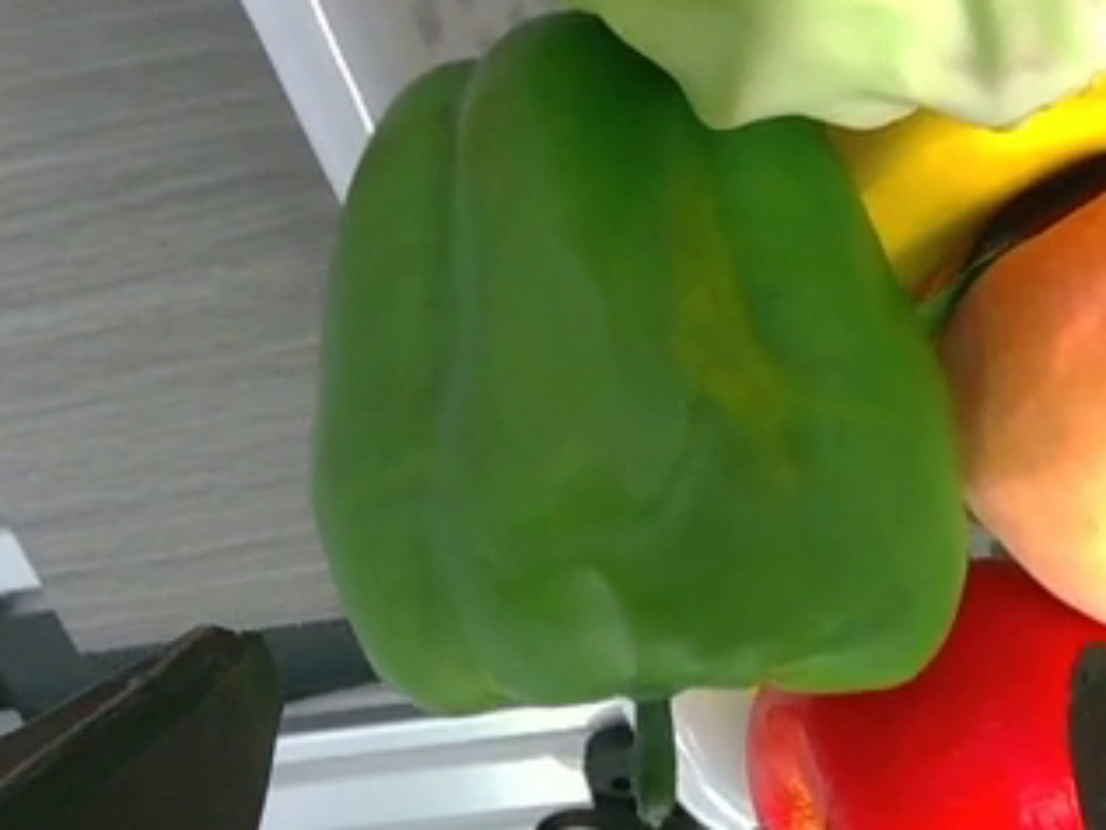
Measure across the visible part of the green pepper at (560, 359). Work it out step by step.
True span ≈ 7.6 cm
Edge pixels: (323, 372), (924, 341)
Span in pixels = sqrt((924 - 323)^2 + (372 - 341)^2) = 602 px
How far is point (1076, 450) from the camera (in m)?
0.179
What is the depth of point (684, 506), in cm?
14.9
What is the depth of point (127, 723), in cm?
11.2
